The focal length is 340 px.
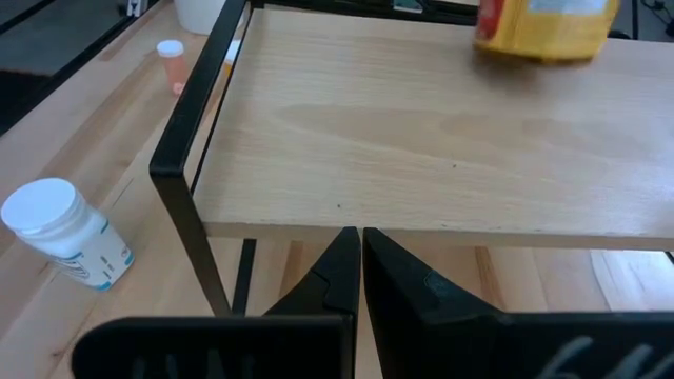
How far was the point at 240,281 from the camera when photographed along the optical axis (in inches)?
10.84

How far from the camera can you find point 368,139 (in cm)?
17.6

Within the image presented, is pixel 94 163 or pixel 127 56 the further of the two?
pixel 127 56

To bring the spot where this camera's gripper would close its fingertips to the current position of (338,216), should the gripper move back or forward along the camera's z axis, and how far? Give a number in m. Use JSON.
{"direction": "forward", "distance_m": 0.034}

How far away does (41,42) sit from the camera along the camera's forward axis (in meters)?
2.09

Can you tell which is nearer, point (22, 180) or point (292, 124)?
point (292, 124)

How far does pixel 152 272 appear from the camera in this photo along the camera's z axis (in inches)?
10.77

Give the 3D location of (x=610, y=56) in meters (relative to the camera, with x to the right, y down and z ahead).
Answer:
(0.210, -0.103, 0.260)

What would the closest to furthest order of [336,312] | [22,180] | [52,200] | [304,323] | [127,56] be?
1. [304,323]
2. [336,312]
3. [52,200]
4. [22,180]
5. [127,56]

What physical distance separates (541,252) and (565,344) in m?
0.33

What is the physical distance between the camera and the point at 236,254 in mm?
290

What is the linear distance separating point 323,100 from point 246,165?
6.4 centimetres

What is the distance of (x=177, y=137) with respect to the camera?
0.390ft

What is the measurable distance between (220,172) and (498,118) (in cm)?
15.6

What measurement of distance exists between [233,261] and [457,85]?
0.712 ft

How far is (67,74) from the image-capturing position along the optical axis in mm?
427

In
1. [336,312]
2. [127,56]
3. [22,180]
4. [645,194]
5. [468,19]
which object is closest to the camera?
[336,312]

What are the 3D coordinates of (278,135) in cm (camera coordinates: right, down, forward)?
(-2.9, -2.8, 17.2)

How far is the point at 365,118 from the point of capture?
0.611 feet

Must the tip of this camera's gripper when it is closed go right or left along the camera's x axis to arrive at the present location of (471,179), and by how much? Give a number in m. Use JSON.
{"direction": "right", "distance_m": 0.054}

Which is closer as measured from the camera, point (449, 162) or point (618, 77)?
point (449, 162)

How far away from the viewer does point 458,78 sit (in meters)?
0.22

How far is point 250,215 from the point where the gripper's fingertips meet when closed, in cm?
5.6

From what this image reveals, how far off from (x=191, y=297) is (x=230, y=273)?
0.03 metres

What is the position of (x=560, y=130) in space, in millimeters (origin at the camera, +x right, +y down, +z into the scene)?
(128, -35, 195)

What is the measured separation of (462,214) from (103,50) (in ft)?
1.75

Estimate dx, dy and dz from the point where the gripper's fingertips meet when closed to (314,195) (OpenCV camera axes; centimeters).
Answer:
(-2.0, -1.6, 4.0)
